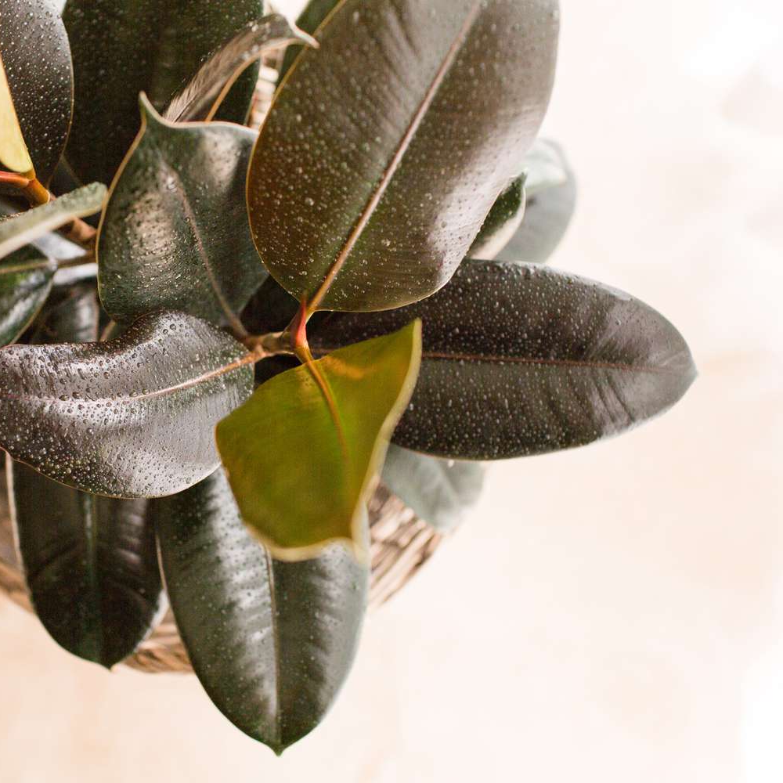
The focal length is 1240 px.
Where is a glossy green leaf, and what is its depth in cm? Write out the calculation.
Pixel: (528, 363)
Edges: (316, 349), (694, 366)
Apparent size = √((694 - 316)² + (366 - 349)²) = 378 px
Actual size ≈ 15.9 cm
Depth = focal length × actual size / apparent size = 1240 × 15.9 / 378 = 52.2 cm
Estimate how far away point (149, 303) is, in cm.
48.7
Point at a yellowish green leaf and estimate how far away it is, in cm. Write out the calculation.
Pixel: (319, 445)
Edges: (257, 536), (415, 321)
Apparent size = √((415 - 257)² + (536 - 321)²) = 267 px
Actual size ≈ 8.7 cm
Depth = focal length × actual size / apparent size = 1240 × 8.7 / 267 = 40.4 cm
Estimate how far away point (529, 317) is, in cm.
52.0
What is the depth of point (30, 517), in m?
0.61
